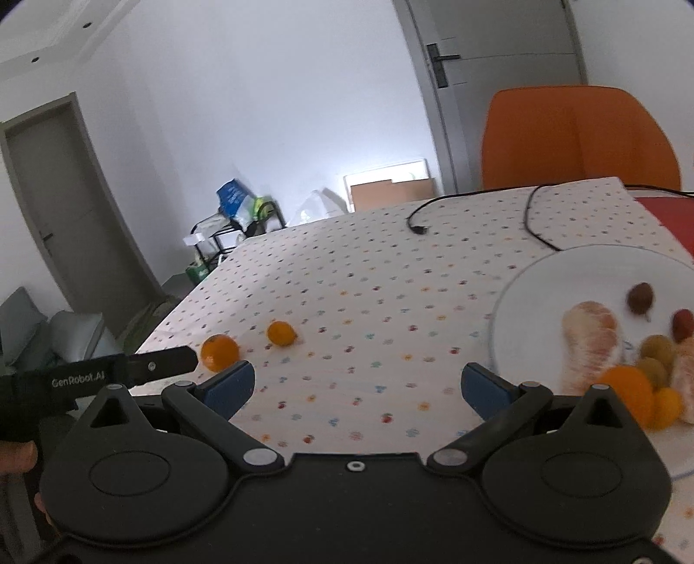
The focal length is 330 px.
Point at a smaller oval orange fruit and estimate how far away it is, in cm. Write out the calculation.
Position in the image: (280, 333)
Edges: (269, 325), (293, 342)
Apparent span = sqrt((293 - 269)^2 + (342 - 325)^2) = 29 px
Real span: about 2.8 cm
Depth = focal length * real span / apparent span = 330 * 2.8 / 29 = 31.9 cm
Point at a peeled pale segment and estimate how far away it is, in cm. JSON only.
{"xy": [591, 328], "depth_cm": 17.8}
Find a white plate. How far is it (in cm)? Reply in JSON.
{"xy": [526, 341], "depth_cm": 19.3}
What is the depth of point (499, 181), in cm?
55.7
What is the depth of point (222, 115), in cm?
166.5
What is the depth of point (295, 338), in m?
0.302
